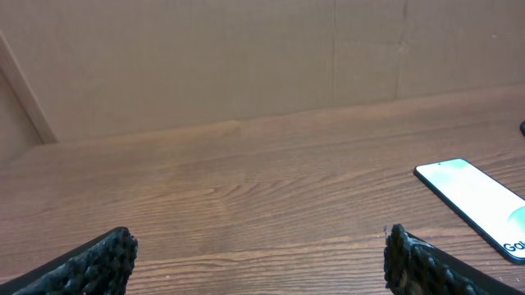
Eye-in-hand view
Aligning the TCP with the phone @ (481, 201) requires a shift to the right.
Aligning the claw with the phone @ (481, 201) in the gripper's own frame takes 10.1 inches to the right and 4.7 inches down.
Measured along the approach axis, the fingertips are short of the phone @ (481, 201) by 7.1 inches.
